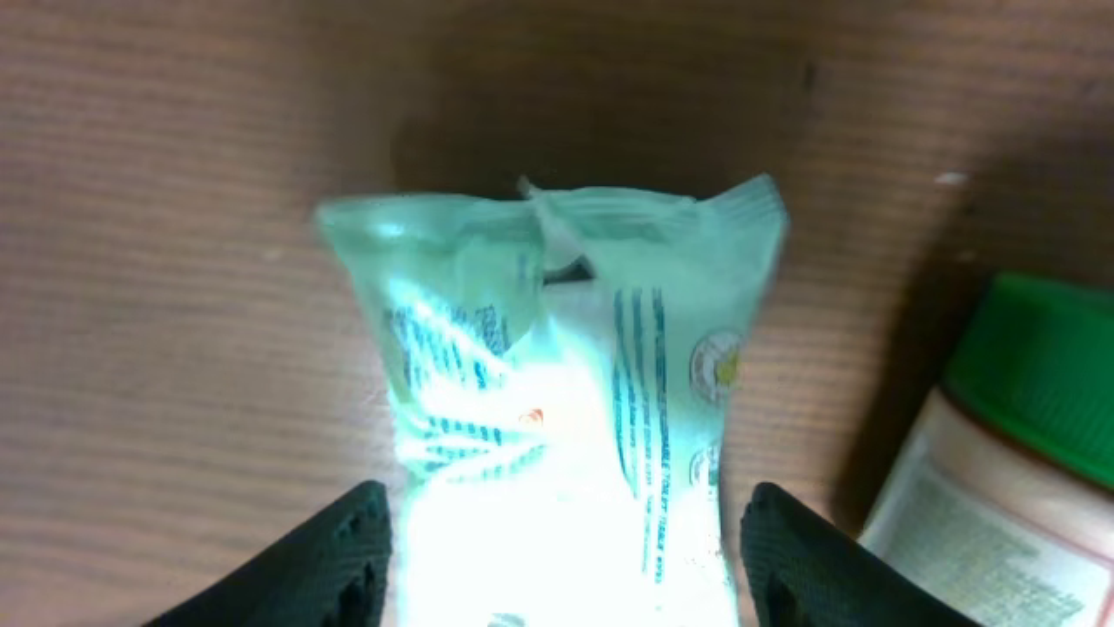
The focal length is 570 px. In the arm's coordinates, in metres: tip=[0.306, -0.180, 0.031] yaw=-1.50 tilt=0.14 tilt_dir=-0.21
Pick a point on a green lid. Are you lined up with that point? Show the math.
Green lid: at (1031, 366)
Spot straight below the gripper: (552, 460)
Offset right in the picture ≈ 0.078 m
Offset up in the picture ≈ 0.026 m
Picture right, in the arm's axes = (cos(yaw), sin(yaw)) = (cos(-1.50), sin(-1.50)) = (0.071, -0.997)
Picture up, in the arm's axes = (-sin(yaw), cos(yaw)) = (0.997, 0.071)
Move = offset right · picture right + offset up · picture up = 0.078 · (0.071, -0.997) + 0.026 · (0.997, 0.071) = (0.031, -0.076) m
Target = tip + move = (0.306, -0.180) + (0.031, -0.076) = (0.337, -0.256) m
Distance to move = √(0.031² + (-0.076)²) = 0.082 m
Lined up (within 0.02 m)? 0.082 ≥ 0.02, so no
